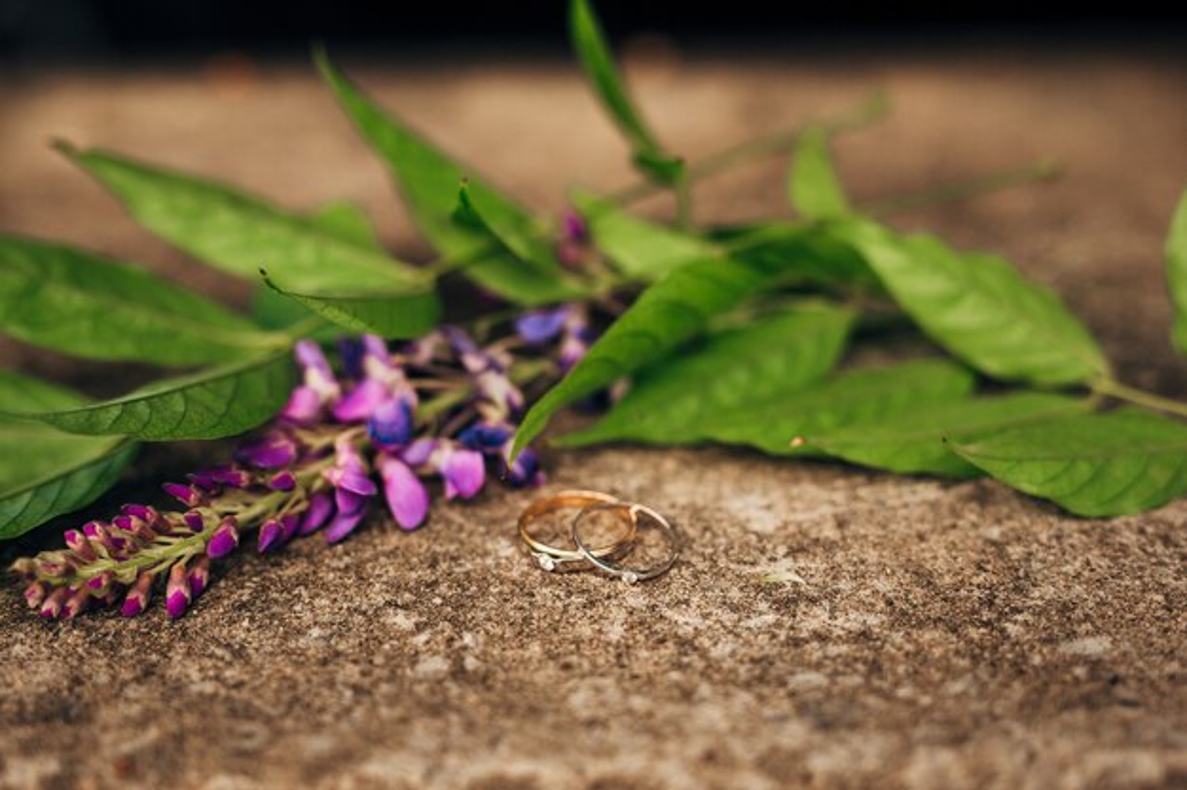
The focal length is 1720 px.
Operator: How far are the green leaf seen at 245,230 and the wedding ring seen at 571,502 from each other? I need it in inches. Round it. Leave out the unit.
Robot: 3
Operator: What's the depth of the green leaf seen at 245,230 in this frame? I need it in inches. Round it. Leave out the unit.
Robot: 13
Operator: distance camera the magenta flower bud seen at 404,493
I need it in inches. Round it. Leave out the unit.
Robot: 12
Operator: does the wedding ring seen at 571,502 sit closer to the lens than the plant stem seen at 761,148 does
Robot: Yes
Operator: How far off is the point at 1015,512 from whoever took this picture? I need it in inches. Round it. Leave out the unit.
Robot: 12
Operator: Estimate, in the real 3D scene, the distance from the magenta flower bud seen at 404,493 to the plant stem seen at 761,148. I need it in inches. Round it. Leave out the unit.
Robot: 8
Operator: Depth estimate for the point at 882,561, please. I need it in inches. Round it. Leave out the unit.
Robot: 11
